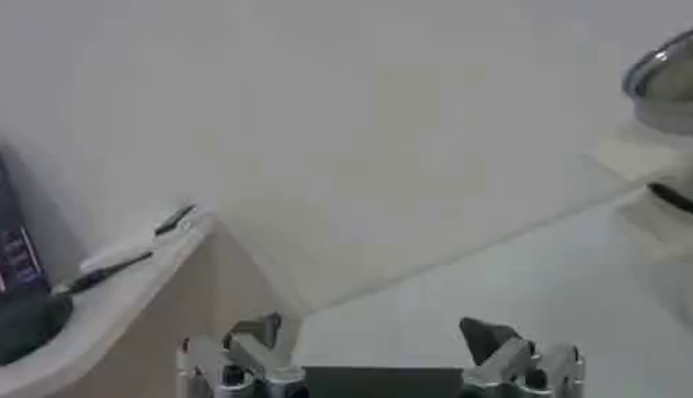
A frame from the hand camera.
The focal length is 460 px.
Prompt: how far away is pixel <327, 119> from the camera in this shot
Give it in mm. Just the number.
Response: 642

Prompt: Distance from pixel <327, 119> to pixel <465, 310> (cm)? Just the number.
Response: 31.2

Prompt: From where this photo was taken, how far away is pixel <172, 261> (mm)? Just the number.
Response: 546

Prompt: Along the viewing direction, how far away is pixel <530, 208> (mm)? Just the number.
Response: 658

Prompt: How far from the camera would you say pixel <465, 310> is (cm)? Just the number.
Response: 56.2

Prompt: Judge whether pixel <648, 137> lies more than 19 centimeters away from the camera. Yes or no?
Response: yes

